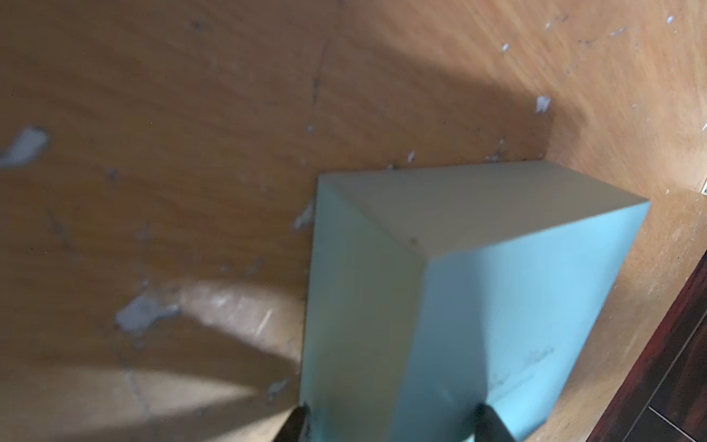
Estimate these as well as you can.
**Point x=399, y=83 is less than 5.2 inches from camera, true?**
Yes

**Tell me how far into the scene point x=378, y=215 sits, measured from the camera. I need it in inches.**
3 inches

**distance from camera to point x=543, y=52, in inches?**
4 inches

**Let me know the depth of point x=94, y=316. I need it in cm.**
6 centimetres

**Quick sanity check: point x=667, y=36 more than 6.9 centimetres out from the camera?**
Yes

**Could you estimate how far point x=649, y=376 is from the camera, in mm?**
529 millimetres

